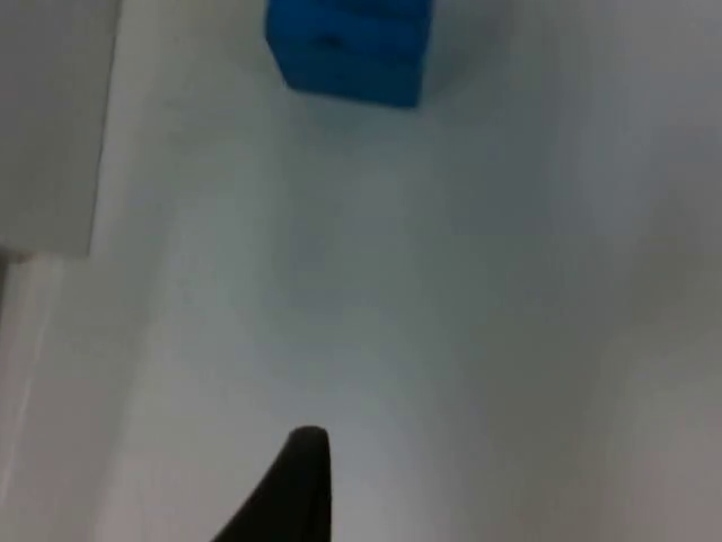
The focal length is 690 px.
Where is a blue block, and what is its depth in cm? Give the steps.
Position in the image: (351, 47)
Opposite edges: (273, 54), (424, 54)
Size in the image = 424 - 273 = 151 px
Physical size ≈ 5.2 cm
Depth = focal length · physical size / size in the image = 690 · 5.2 / 151 = 23.8 cm
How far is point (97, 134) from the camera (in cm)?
26.0
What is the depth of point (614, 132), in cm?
26.4
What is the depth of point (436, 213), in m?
0.27
